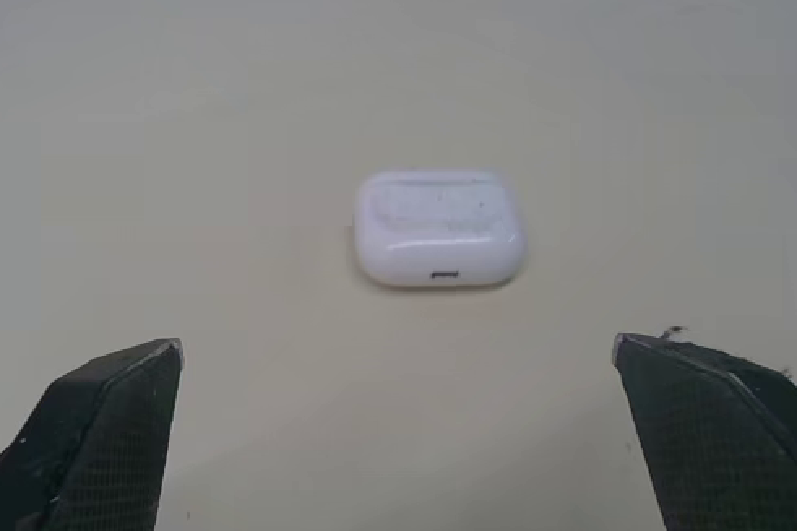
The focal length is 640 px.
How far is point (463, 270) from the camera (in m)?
0.191
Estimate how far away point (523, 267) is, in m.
0.199
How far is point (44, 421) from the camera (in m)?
0.069
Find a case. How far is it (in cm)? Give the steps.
Position in the image: (439, 228)
Edges: (354, 229), (523, 229)
Apparent span = 523 − 354 = 169 px
Physical span ≈ 5.2 cm
Depth = focal length × physical span ÷ apparent span = 640 × 5.2 ÷ 169 = 19.7 cm
